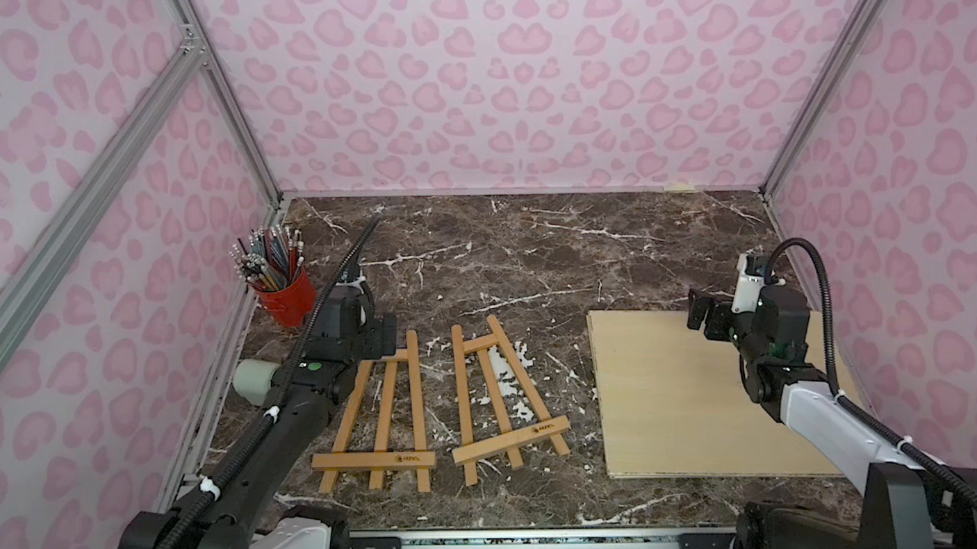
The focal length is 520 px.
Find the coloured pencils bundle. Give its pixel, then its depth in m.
(271, 258), 0.971 m
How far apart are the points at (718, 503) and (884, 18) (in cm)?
86.8
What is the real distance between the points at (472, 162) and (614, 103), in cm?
34.5
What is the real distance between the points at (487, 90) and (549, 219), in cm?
31.6
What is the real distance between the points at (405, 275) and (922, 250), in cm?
91.9
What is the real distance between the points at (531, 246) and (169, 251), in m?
0.684
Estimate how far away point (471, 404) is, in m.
0.907
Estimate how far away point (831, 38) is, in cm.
98.5
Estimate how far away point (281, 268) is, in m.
0.983
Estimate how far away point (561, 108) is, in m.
1.105
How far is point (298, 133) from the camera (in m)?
1.148
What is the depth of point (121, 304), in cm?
79.3
